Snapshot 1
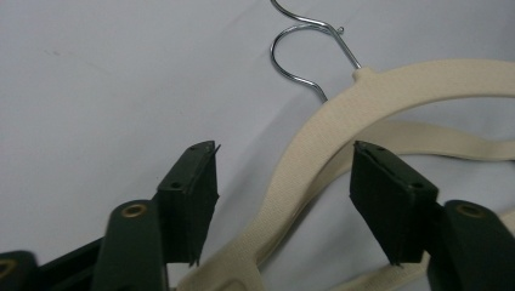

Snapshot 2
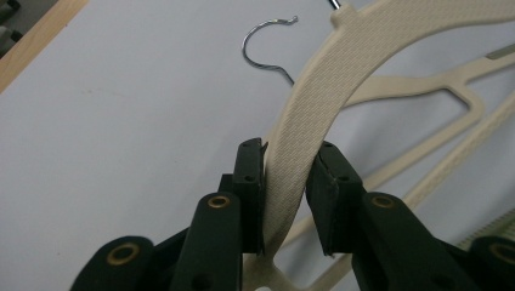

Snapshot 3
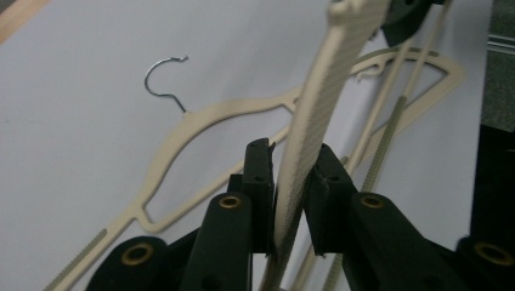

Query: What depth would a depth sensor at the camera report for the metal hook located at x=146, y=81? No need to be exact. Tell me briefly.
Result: 26 cm from the camera.
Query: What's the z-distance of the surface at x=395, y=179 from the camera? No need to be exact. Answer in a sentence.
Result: The depth is 19 cm.
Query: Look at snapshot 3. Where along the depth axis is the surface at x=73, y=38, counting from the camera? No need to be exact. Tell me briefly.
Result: 30 cm from the camera.
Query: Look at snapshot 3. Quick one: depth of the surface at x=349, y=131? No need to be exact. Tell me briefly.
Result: Roughly 22 cm.
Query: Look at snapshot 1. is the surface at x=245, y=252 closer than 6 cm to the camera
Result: Nope
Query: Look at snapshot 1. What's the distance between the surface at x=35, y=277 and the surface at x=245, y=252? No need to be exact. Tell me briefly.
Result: About 6 cm.
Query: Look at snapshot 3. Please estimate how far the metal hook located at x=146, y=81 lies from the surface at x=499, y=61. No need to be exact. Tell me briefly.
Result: Close to 130 cm.
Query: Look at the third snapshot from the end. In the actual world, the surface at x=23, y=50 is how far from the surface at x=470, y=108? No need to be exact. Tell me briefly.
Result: About 28 cm, straight-line.
